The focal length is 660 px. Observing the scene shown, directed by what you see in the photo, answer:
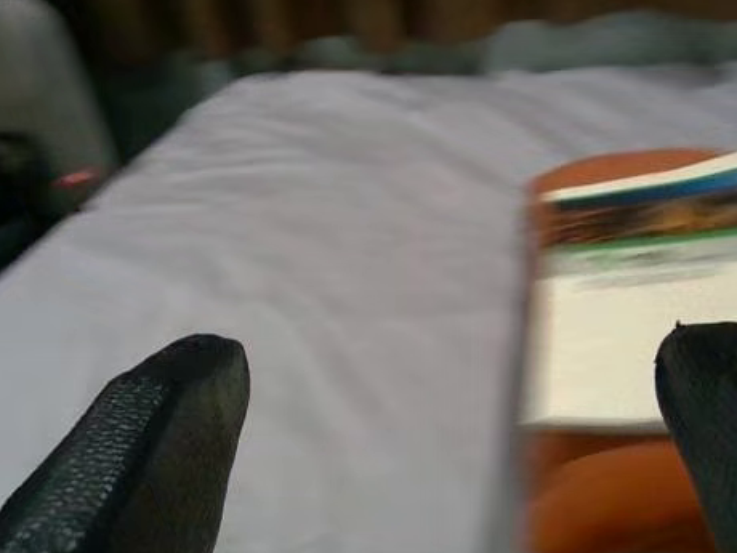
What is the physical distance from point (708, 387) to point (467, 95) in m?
0.99

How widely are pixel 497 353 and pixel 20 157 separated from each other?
782 millimetres

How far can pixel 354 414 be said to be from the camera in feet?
1.67

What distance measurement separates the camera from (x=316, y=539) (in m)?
0.43

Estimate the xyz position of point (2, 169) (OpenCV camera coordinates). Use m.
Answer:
(-0.546, -0.160, 1.005)

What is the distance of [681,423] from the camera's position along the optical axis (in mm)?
91

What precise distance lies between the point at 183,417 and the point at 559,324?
0.34 m

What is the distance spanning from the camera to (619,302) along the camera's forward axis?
39.2 cm

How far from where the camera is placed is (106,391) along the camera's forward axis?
79 millimetres

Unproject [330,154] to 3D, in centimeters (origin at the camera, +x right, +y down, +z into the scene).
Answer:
(-5.2, -17.0, 92.3)

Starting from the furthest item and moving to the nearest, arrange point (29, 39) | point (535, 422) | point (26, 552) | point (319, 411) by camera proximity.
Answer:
1. point (29, 39)
2. point (319, 411)
3. point (535, 422)
4. point (26, 552)

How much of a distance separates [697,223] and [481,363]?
0.652 ft

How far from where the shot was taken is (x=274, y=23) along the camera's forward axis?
42.71 inches

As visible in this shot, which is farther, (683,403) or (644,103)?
(644,103)

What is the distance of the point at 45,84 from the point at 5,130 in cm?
11.3

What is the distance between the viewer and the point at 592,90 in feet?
3.23

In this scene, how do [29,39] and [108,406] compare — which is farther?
[29,39]

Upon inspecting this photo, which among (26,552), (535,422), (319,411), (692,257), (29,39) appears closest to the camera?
(26,552)

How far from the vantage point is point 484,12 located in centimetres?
101.7

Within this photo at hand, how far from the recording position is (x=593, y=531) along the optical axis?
30.4 cm

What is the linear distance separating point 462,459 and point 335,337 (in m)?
0.18

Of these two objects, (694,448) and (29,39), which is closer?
(694,448)

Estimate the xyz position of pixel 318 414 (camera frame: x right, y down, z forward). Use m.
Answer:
(-0.040, 0.110, 0.517)
